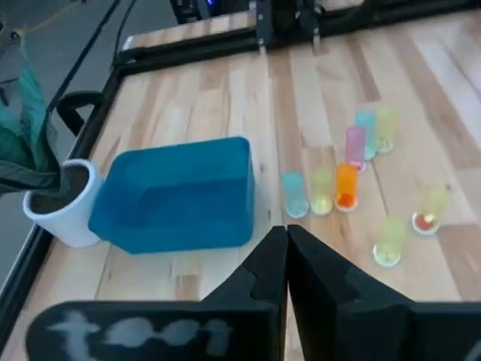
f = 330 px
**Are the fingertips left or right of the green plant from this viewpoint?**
right

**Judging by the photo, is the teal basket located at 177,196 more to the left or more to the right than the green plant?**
right

